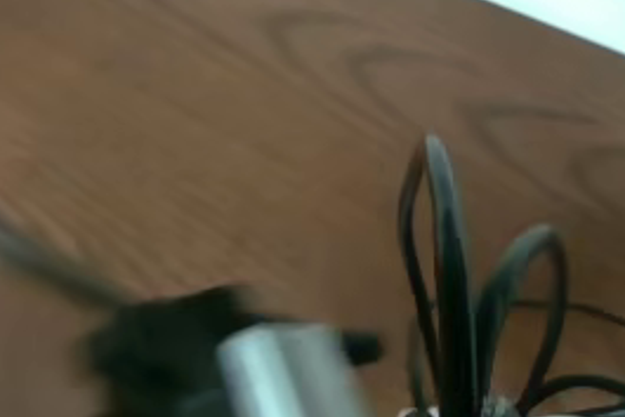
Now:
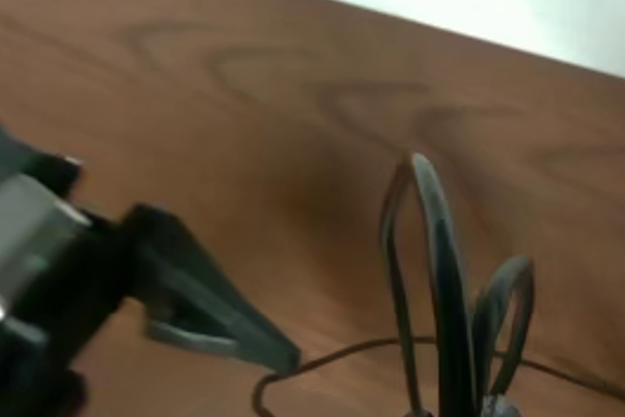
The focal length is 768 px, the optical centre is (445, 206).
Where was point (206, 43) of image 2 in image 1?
[354, 41]
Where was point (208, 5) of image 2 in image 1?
out of view
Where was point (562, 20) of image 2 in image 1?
out of view
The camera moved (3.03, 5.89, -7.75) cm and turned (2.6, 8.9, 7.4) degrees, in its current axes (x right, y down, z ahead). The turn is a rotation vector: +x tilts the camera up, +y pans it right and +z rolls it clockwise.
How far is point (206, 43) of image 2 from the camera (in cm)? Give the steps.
Match in image 1: (354, 41)
Lens distortion: small
Without the rotation = (354, 41) rotated by (-2.6, -8.9, -7.4) degrees = (212, 93)
Disparity in y = 93 - 43 = 50 px
Pixels from centre = 93 - 206 = -113 px
Depth = (focal length * move down - pixels from centre * move ahead) / disparity = (768 * 5.89 - (-113) * (-7.75)) / 50 = (4523.52 - 875.75) / 50 = 3647.77 / 50 = 73.0 cm
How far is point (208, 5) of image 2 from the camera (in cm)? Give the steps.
Match in image 1: out of view, so can't triangulate
Depth by eye ≈ 73.9 cm
